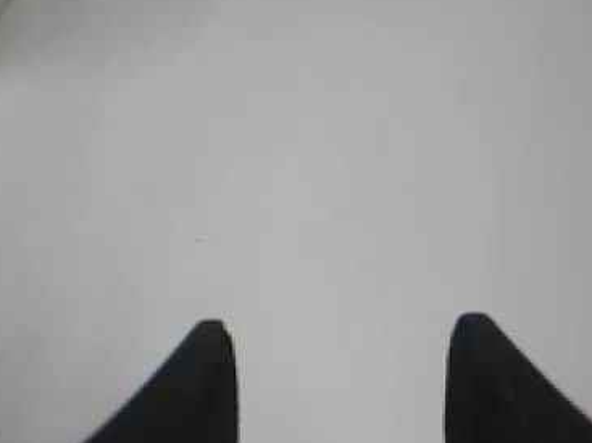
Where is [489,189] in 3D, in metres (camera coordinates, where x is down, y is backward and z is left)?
(-0.017, -0.418, -0.104)

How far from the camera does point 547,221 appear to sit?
1.327ft

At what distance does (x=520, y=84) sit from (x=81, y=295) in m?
0.270

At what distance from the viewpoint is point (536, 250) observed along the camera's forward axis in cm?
39.5

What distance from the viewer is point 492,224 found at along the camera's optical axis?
1.328 feet

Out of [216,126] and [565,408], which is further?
[216,126]

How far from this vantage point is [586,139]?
17.06 inches

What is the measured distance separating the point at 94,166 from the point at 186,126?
0.054 m

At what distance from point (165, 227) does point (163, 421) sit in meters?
0.328

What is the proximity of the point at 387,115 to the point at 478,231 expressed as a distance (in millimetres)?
90

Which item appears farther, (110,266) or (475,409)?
(110,266)

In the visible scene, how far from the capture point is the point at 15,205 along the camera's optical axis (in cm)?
42.5

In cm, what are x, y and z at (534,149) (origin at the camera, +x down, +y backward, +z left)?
(-4.0, -43.1, -13.2)

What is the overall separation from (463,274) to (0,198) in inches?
9.56

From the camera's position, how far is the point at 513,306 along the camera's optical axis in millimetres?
379

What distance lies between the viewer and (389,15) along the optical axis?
493 mm

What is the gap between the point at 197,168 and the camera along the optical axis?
17.06 inches

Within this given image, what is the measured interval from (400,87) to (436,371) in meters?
0.177

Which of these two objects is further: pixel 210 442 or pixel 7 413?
pixel 7 413

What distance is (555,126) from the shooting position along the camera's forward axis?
0.439 meters

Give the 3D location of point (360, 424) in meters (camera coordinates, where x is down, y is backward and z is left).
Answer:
(0.090, -0.351, -0.029)
